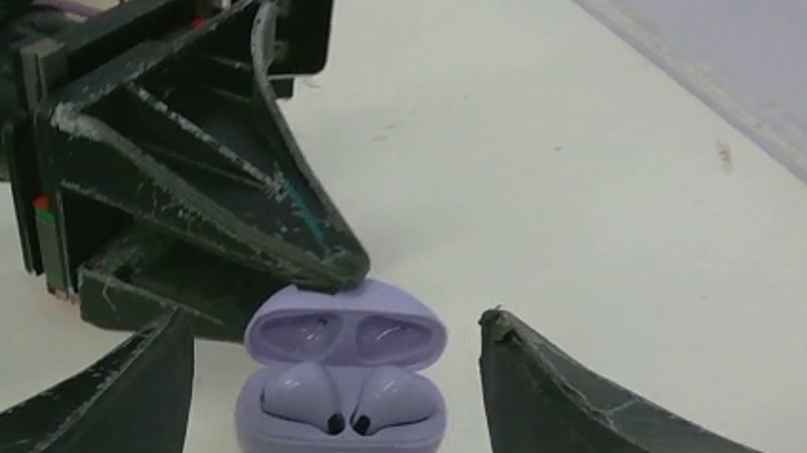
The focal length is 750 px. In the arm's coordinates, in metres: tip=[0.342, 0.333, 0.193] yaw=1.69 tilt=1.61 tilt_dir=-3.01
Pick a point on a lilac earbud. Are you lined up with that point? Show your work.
Lilac earbud: at (394, 398)
Spot straight below the gripper: (323, 372)
Gap right in the picture ≈ 0.017 m
Gap up in the picture ≈ -0.004 m
Picture right, in the arm's axes = (cos(yaw), sin(yaw)) = (cos(1.69), sin(1.69)) = (-0.119, 0.993)
Picture up, in the arm's axes = (-sin(yaw), cos(yaw)) = (-0.993, -0.119)
Move = gap right * picture right + gap up * picture up = 0.017 * (-0.119, 0.993) + (-0.004) * (-0.993, -0.119) = (0.002, 0.017) m
New position = tip + move = (0.342, 0.333) + (0.002, 0.017) = (0.344, 0.350) m
Distance to move = sqrt(0.002^2 + 0.017^2) = 0.017 m
Lined up (within 0.02 m)? 0.017 < 0.02, so yes
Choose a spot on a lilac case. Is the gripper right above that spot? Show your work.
Lilac case: at (373, 334)
Spot straight below the gripper: (323, 372)
Gap right in the picture ≈ 0.011 m
Gap up in the picture ≈ 0.010 m
Picture right, in the arm's axes = (cos(yaw), sin(yaw)) = (cos(1.69), sin(1.69)) = (-0.119, 0.993)
Picture up, in the arm's axes = (-sin(yaw), cos(yaw)) = (-0.993, -0.119)
Move = gap right * picture right + gap up * picture up = 0.011 * (-0.119, 0.993) + 0.010 * (-0.993, -0.119) = (-0.011, 0.010) m
New position = tip + move = (0.342, 0.333) + (-0.011, 0.010) = (0.331, 0.343) m
Distance to move = sqrt((-0.011)^2 + 0.010^2) = 0.015 m
Lined up (within 0.02 m)? 0.015 < 0.02, so yes
